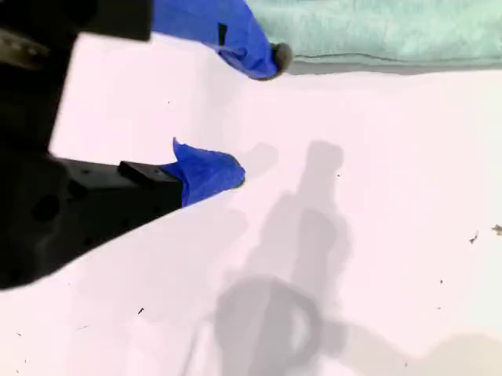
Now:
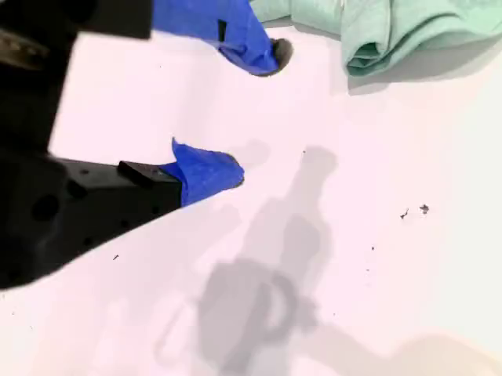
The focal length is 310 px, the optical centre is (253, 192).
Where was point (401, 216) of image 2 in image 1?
[471, 240]
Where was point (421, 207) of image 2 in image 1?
[494, 229]
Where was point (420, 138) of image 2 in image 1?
[475, 147]
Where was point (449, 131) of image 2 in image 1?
out of view
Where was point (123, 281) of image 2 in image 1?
[149, 340]
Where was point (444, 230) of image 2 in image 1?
out of view
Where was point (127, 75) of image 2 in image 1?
[134, 116]
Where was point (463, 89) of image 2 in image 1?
out of view
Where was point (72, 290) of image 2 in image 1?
[94, 354]
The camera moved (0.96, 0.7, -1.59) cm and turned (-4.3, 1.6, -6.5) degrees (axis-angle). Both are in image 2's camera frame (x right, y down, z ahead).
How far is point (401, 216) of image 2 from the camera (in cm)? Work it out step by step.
In image 1: (471, 240)
Lens distortion: small
Corrected for the turn = (471, 240) rotated by (4.3, -1.6, 6.5) degrees = (451, 239)
Disparity in x = 451 - 401 = 50 px
Pixels from centre = 451 - 253 = 198 px
Depth = (focal length · move right - pixels from centre · move ahead) / disparity = (310 · 0.96 - 198 · (-1.59)) / 50 = (297.6 - (-314.82)) / 50 = 612.42 / 50 = 12.2 cm
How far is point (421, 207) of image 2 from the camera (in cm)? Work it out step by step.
In image 1: (494, 229)
Lens distortion: small
Corrected for the turn = (494, 229) rotated by (4.3, -1.6, 6.5) degrees = (474, 231)
Disparity in x = 474 - 421 = 53 px
Pixels from centre = 474 - 253 = 221 px
Depth = (focal length · move right - pixels from centre · move ahead) / disparity = (310 · 0.96 - 221 · (-1.59)) / 53 = (297.6 - (-351.39)) / 53 = 648.99 / 53 = 12.2 cm
